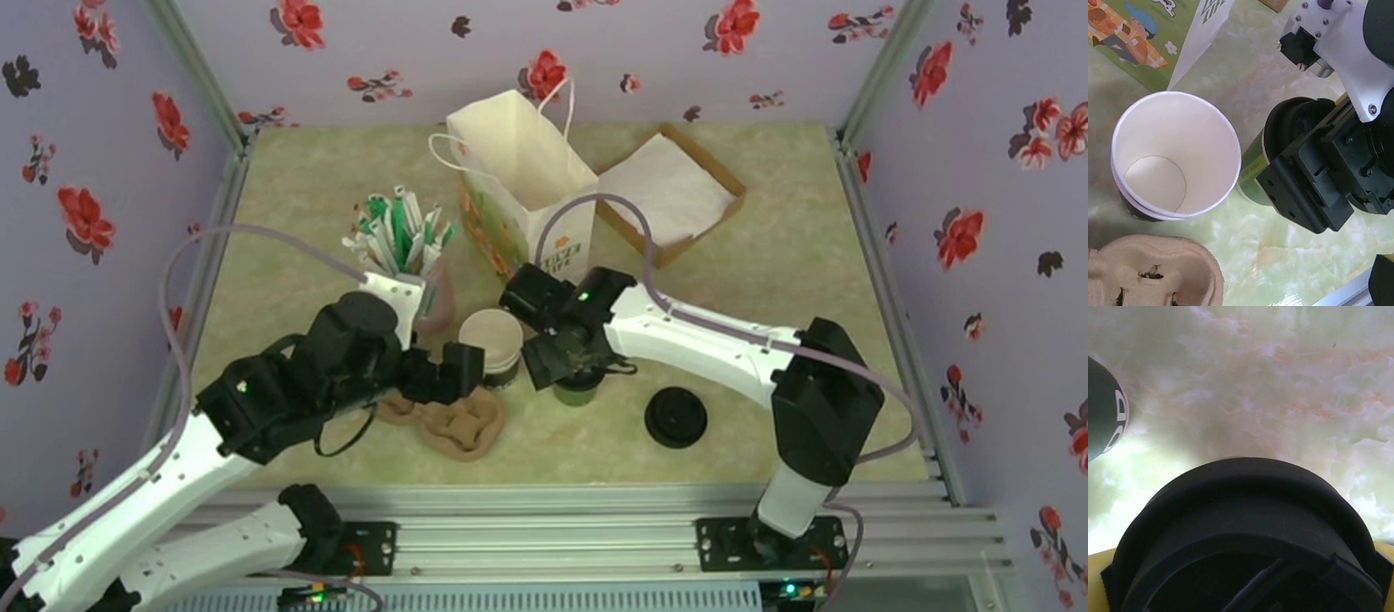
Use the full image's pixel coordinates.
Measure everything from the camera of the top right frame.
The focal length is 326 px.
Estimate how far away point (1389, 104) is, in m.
0.181
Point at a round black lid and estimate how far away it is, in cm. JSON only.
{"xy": [1285, 127], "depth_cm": 25.7}
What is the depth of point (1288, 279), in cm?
34.1
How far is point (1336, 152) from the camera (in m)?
0.182
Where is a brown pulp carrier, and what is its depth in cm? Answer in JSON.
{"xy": [1117, 288], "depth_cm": 26.5}
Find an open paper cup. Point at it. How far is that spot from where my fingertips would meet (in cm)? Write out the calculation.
Where the fingertips would meet: at (1212, 249), depth ≈ 9.5 cm
Open paper cup: at (1175, 156), depth ≈ 31.3 cm
Ahead = object depth − fingertip depth = 31.3 − 9.5 = 21.8 cm
Right of the fingertips ≈ -3.2 cm
Down from the fingertips ≈ -2.1 cm
Straight-line distance = √(ahead² + right² + down²) = √(21.8² + (-3.2)² + (-2.1)²) = 22.1 cm
